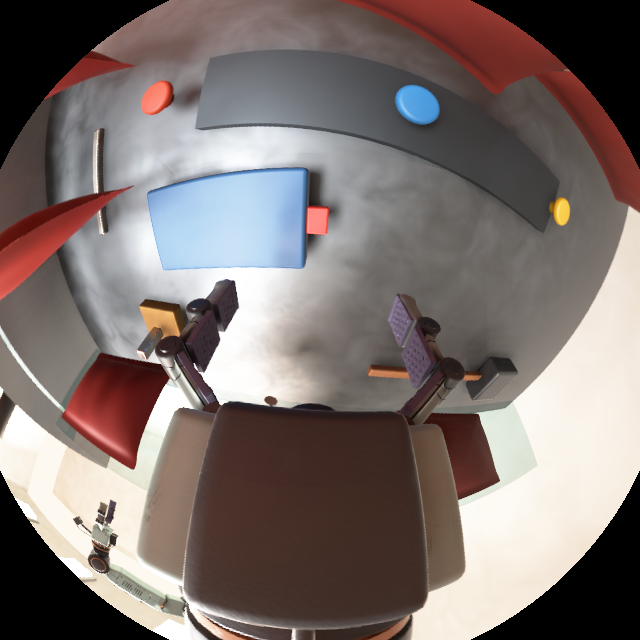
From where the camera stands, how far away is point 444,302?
23.8cm

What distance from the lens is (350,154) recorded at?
14.5cm

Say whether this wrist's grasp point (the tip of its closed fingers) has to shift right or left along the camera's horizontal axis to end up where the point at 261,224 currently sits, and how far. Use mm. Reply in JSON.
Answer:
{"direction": "left", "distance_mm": 45}

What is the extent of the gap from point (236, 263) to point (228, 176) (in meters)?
0.080

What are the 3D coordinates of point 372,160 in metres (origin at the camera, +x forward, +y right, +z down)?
(0.147, 0.046, -0.140)

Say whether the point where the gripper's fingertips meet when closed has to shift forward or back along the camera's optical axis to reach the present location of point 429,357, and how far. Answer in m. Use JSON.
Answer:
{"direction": "back", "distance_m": 0.049}

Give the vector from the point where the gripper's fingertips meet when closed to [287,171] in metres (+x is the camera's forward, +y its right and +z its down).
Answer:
(-0.006, -0.022, -0.099)

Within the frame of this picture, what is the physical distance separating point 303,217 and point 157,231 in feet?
0.489

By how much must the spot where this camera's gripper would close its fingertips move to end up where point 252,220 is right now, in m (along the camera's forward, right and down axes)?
(0.019, -0.053, -0.069)

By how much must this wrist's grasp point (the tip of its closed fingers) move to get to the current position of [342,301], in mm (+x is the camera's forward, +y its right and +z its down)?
(103, 29, -8)

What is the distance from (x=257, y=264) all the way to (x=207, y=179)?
9.1cm

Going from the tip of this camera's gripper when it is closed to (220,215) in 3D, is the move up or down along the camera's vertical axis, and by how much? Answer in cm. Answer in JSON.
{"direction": "up", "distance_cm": 7.6}

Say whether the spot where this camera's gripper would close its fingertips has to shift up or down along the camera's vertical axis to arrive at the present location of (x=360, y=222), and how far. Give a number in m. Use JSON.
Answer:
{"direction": "up", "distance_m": 0.079}

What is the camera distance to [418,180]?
0.505 ft

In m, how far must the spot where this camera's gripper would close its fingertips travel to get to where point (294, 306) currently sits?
0.112

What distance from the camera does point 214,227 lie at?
0.160 metres

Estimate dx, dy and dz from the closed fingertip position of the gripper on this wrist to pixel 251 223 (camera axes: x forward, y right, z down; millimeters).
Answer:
(20, -54, -67)

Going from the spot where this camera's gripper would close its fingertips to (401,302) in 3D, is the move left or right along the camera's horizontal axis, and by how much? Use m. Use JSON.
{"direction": "right", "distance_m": 0.054}

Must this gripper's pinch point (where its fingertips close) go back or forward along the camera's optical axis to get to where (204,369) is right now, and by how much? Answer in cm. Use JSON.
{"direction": "back", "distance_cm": 4.3}

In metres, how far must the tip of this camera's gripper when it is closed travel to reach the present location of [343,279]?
0.095
